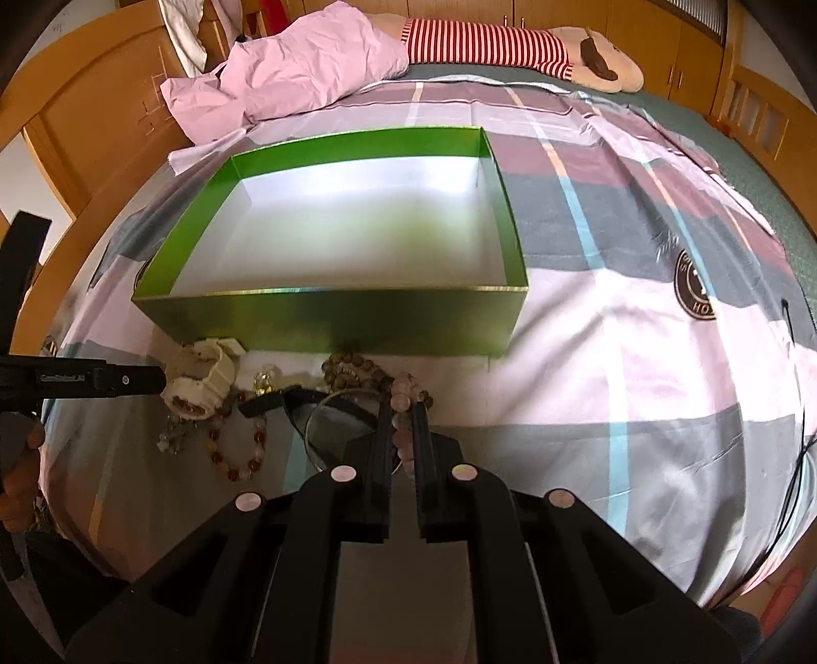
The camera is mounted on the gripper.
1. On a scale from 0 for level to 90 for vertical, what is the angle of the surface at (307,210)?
1°
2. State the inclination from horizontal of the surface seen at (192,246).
89°
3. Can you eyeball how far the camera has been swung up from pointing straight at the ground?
31°
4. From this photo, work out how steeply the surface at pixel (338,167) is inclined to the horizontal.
87°
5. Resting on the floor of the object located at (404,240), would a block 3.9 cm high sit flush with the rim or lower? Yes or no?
yes
